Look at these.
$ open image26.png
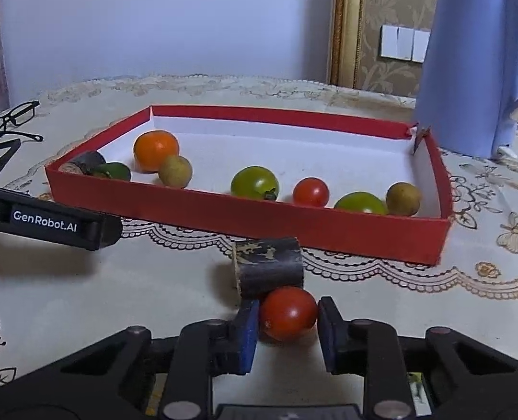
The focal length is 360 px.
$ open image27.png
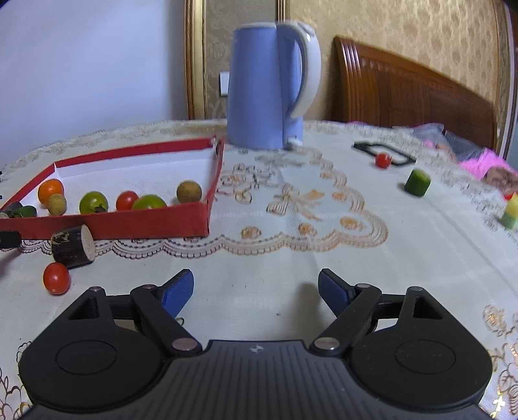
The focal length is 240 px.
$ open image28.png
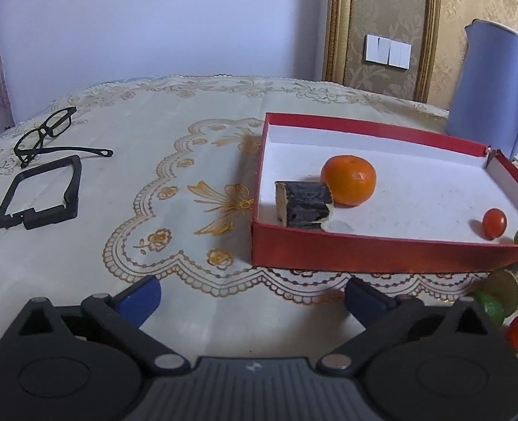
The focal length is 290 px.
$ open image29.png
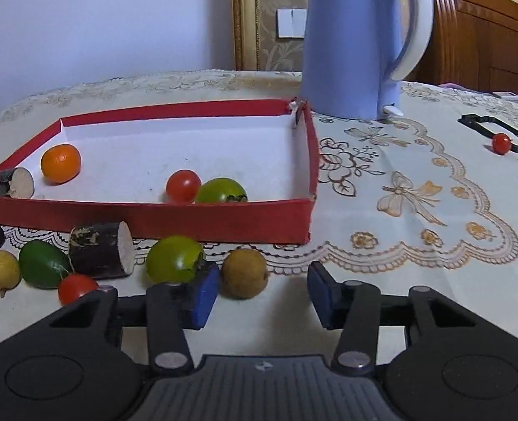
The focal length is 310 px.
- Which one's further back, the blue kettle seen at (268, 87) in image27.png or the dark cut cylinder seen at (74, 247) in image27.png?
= blue kettle
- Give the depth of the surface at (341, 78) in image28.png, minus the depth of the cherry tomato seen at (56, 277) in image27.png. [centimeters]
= 65.7
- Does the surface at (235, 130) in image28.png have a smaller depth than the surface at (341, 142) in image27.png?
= Yes.
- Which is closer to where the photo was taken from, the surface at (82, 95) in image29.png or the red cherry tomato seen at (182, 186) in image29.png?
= red cherry tomato seen at (182, 186) in image29.png
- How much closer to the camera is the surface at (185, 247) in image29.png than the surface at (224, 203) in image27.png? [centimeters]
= 10.2
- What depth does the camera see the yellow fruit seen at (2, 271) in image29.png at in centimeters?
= 15.1
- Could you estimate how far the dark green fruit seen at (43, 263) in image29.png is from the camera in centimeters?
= 15.7
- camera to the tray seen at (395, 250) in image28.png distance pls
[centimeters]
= 15.0
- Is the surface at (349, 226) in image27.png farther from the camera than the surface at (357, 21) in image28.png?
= No.
